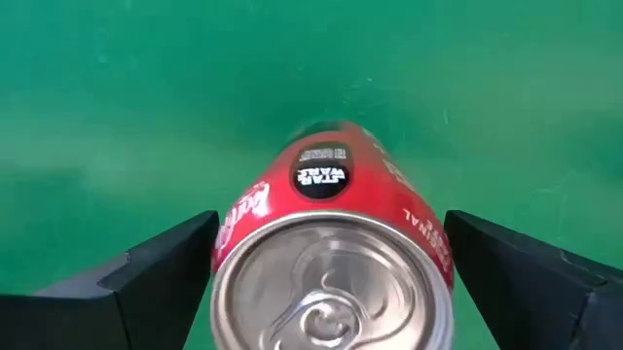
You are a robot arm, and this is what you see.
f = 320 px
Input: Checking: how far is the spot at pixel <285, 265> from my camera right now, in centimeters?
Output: Its depth is about 7.4 cm.
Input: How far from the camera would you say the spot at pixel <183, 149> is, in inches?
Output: It's roughly 7.1 in from the lens.
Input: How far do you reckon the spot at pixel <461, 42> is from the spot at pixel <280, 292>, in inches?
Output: 5.5 in
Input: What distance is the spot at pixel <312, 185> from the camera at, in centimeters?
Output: Close to 7.5 cm.
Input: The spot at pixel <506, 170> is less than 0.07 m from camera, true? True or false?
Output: False
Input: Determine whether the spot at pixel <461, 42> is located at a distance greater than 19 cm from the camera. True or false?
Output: False
